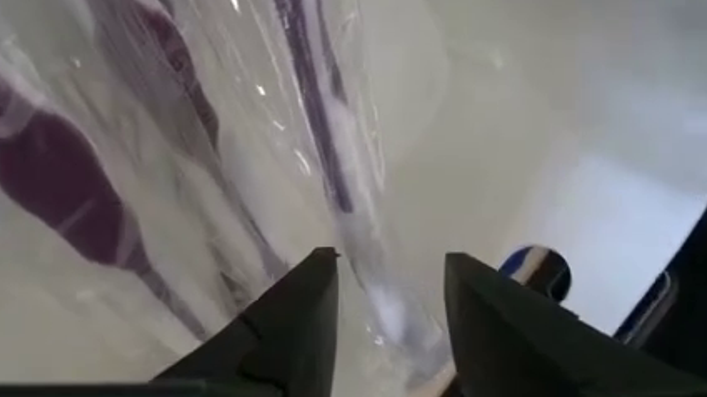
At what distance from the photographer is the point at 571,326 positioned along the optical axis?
0.244 ft

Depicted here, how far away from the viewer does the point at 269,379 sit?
60 millimetres

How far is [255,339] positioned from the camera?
0.07 metres

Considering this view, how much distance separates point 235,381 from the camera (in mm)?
60

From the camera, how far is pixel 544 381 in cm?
6.7

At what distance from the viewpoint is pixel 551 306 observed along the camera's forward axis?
0.264 ft

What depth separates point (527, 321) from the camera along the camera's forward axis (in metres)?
0.08

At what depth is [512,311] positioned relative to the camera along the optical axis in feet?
0.26

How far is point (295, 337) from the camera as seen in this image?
70 mm
